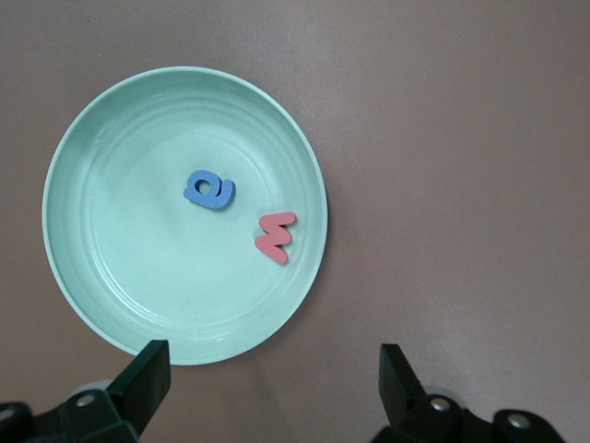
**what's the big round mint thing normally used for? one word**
serving

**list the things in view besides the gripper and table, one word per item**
plate, letter, letter

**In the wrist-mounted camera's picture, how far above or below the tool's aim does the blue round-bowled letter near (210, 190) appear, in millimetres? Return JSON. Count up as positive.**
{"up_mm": 79}

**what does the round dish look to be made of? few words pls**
smooth plastic, probably

